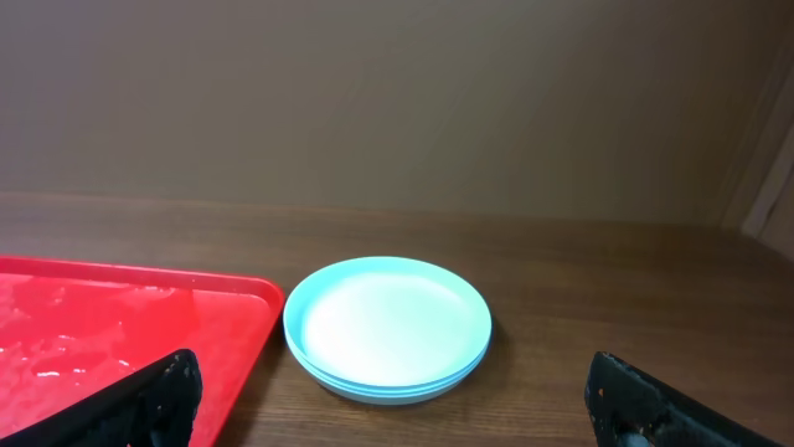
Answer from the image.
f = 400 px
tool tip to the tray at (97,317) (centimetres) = 40
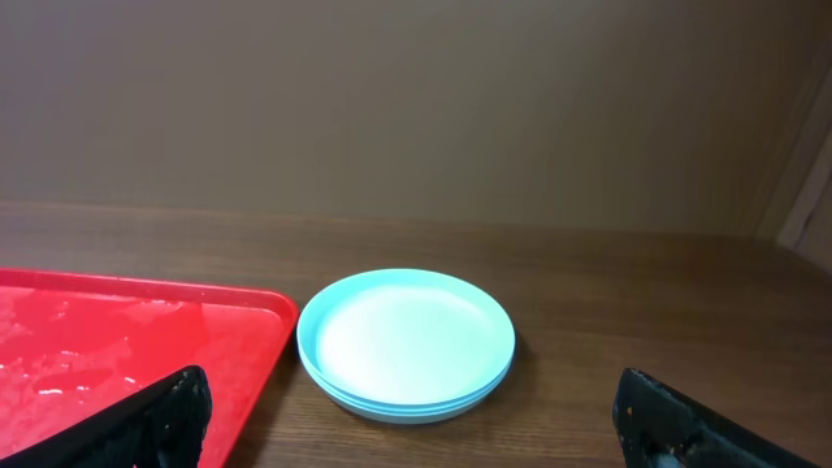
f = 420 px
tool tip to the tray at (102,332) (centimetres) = 40
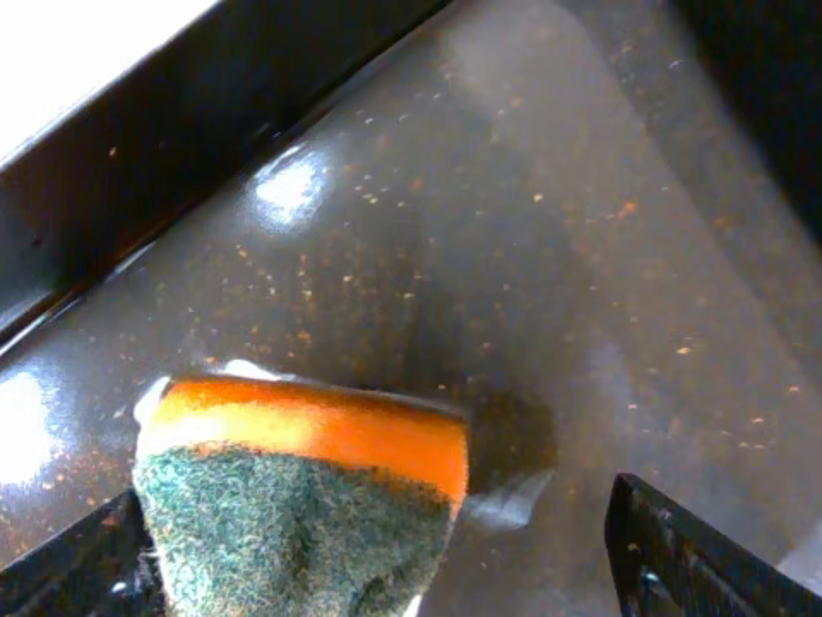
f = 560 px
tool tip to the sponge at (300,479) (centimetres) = 2
